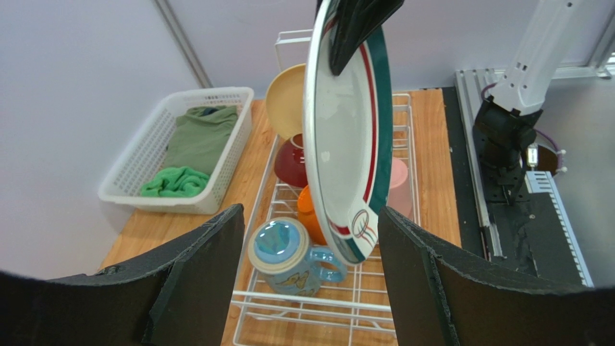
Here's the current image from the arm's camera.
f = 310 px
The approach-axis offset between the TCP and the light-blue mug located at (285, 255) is 9.5 cm.
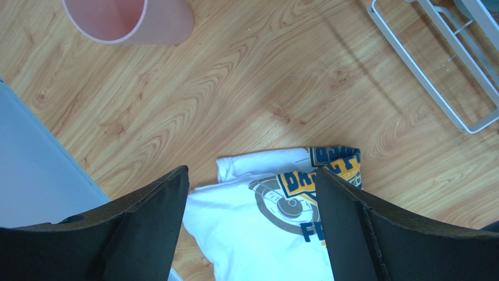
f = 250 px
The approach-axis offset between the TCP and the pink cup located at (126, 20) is 21.9 cm.
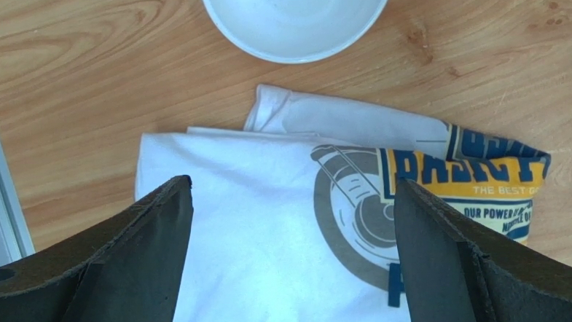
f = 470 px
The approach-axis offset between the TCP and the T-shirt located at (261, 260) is 5.4 cm.
